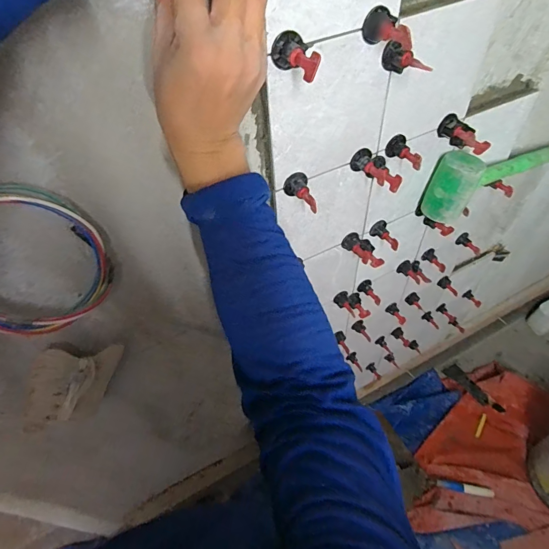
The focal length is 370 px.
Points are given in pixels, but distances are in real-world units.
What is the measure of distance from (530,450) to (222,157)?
5.444 feet

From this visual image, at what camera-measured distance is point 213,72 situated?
0.830 ft

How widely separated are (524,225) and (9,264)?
1112mm

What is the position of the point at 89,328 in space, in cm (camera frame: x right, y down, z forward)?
(-23.2, 6.8, 46.8)

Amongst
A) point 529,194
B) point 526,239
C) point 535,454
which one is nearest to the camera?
point 529,194

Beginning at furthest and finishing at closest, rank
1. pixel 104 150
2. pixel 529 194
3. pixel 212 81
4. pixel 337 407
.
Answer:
pixel 529 194, pixel 104 150, pixel 337 407, pixel 212 81

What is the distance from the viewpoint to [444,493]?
136.7cm

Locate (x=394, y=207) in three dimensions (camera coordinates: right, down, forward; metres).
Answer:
(0.187, -0.105, 0.585)

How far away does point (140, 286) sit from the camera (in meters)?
0.48

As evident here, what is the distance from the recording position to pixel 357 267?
2.233 feet

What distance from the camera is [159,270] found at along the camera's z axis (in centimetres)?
48.0

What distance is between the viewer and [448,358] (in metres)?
1.62

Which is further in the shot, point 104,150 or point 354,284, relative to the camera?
point 354,284

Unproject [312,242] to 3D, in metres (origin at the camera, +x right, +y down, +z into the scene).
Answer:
(0.056, -0.047, 0.553)

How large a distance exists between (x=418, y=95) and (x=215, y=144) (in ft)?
0.94

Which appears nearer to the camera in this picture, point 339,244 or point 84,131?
point 84,131

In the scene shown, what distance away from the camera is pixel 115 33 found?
0.949 ft

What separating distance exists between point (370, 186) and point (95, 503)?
96.7 cm

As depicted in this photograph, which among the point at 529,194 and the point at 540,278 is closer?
the point at 529,194

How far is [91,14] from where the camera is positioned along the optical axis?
0.904ft

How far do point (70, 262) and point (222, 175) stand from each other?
22.0 cm

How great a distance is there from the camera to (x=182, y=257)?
483 mm

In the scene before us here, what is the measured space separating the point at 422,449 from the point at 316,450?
4.724ft
